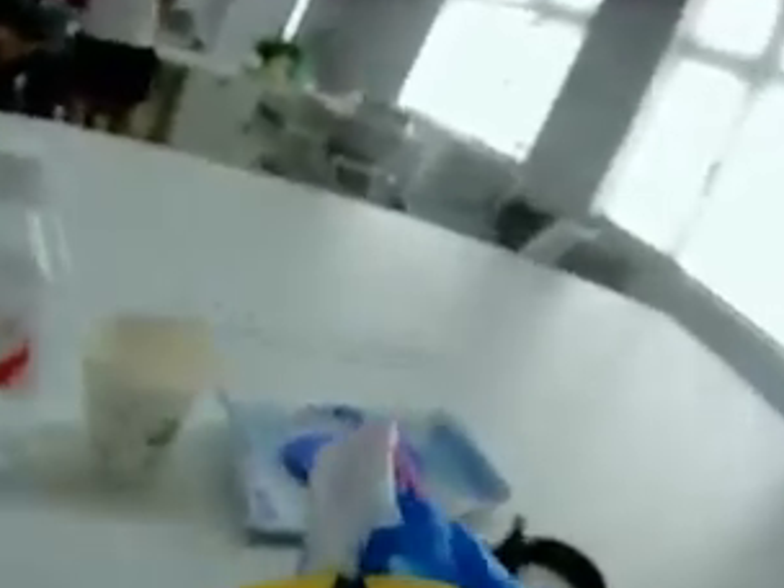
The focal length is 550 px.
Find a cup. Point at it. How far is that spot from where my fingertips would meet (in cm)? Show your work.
Where the fingertips would meet: at (332, 551), depth ~ 12.4 cm
Cup: at (148, 364), depth ~ 28.3 cm
Forward = object depth - fingertip depth = 28.3 - 12.4 = 15.9 cm
Right of the fingertips ~ -10.3 cm
Down from the fingertips ~ -3.7 cm
Straight-line distance = sqrt(forward**2 + right**2 + down**2) = sqrt(15.9**2 + (-10.3)**2 + (-3.7)**2) = 19.3 cm
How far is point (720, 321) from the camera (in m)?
2.022
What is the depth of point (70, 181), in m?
0.630
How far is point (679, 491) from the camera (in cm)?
59.0
